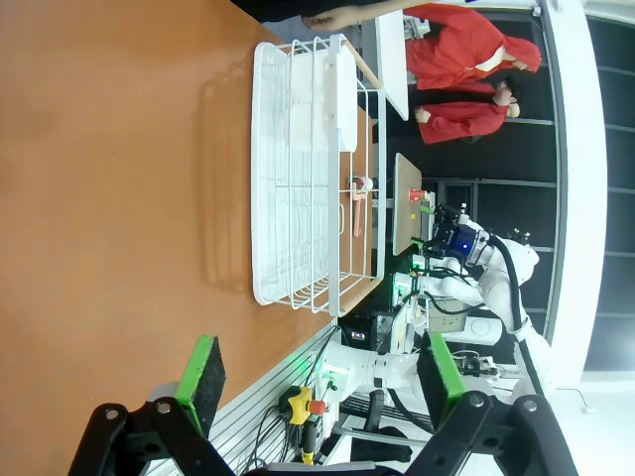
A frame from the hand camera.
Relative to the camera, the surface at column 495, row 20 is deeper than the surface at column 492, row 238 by 87.1 inches.
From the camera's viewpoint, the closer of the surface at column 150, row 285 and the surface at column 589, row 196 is the surface at column 150, row 285.
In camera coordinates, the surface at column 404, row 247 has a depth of 88.3 inches.
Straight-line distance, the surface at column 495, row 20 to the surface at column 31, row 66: 169.6 inches.
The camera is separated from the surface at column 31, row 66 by 7.8 inches.
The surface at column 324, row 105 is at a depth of 19.0 inches.
